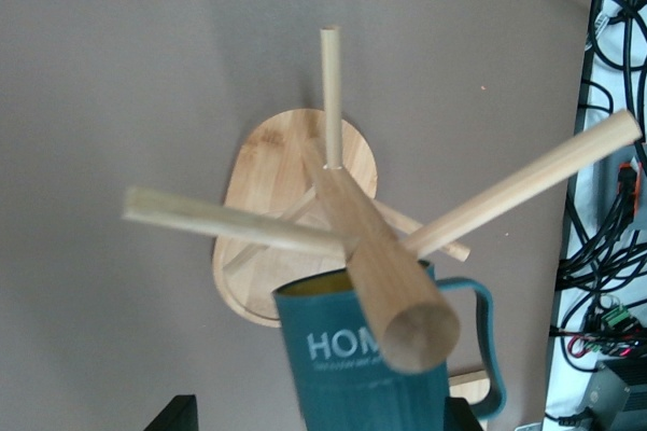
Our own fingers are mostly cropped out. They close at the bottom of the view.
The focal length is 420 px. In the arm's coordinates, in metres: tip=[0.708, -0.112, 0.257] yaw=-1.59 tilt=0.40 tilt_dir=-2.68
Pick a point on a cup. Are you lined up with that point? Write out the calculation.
Cup: at (370, 408)
Going straight down, the gripper lands at: (313, 382)
Error right in the image ≈ 0.023 m
Error up in the image ≈ -0.008 m
Image right, in the arm's axes = (cos(yaw), sin(yaw)) = (cos(-1.59), sin(-1.59)) = (-0.019, -1.000)
Image up, in the arm's axes = (-sin(yaw), cos(yaw)) = (1.000, -0.019)
Move = error right · image right + error up · image up = 0.023 · (-0.019, -1.000) + (-0.008) · (1.000, -0.019) = (-0.008, -0.023) m
Target = tip + move = (0.708, -0.112) + (-0.008, -0.023) = (0.700, -0.135) m
Distance to move = √((-0.008)² + (-0.023)²) = 0.024 m
Lined up (within 0.02 m)? 0.024 ≥ 0.02, so no
